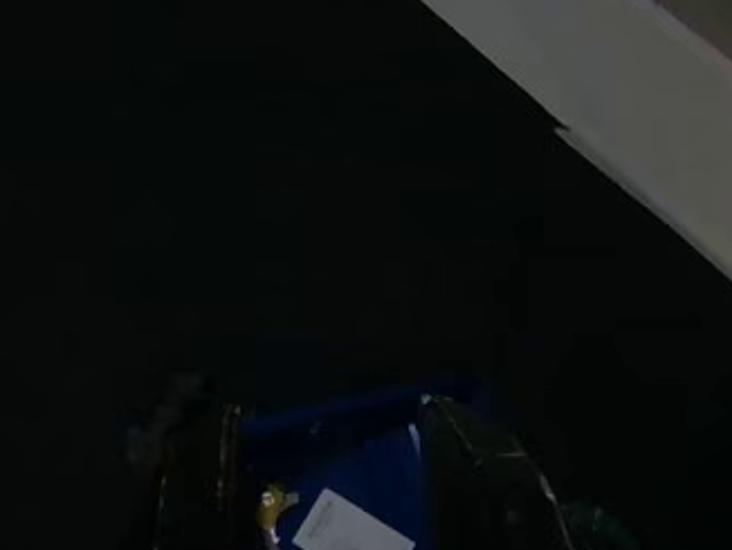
Depth estimate for the surface at (x=596, y=241), please. Reply in plain English.
0.789 m or so.
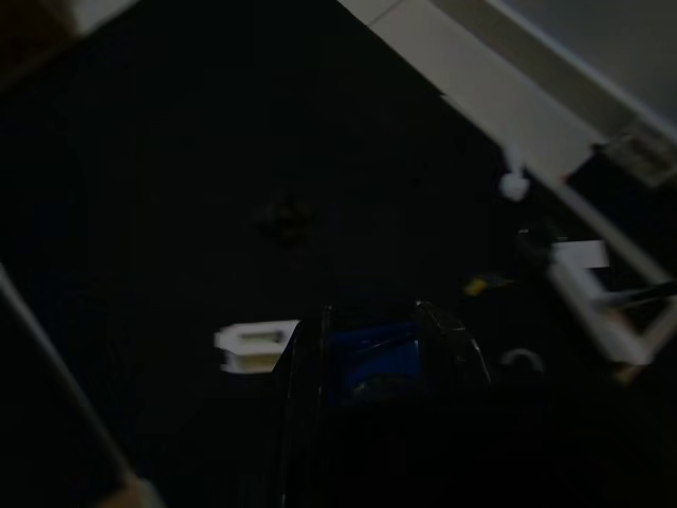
Depth estimate for the surface at (x=133, y=338), please. Reply in plain English.
0.758 m or so.
